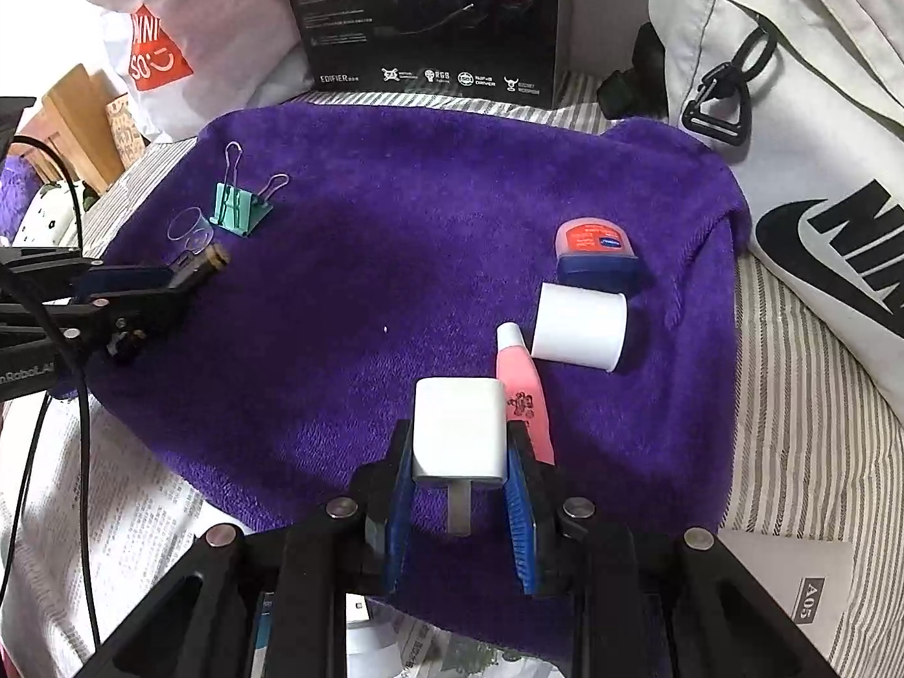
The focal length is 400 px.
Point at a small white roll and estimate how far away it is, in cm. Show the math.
Position in the image: (579, 327)
Endpoints: (536, 321), (625, 334)
Span in pixels = √((625 - 536)² + (334 - 321)²) = 90 px
Actual span ≈ 3.1 cm
Depth = focal length · actual span / span in pixels = 400 · 3.1 / 90 = 13.8 cm
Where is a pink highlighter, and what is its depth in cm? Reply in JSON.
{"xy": [514, 368], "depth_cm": 14.0}
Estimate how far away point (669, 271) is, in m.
0.160
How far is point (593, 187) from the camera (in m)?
0.178
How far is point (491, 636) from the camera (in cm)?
8.0
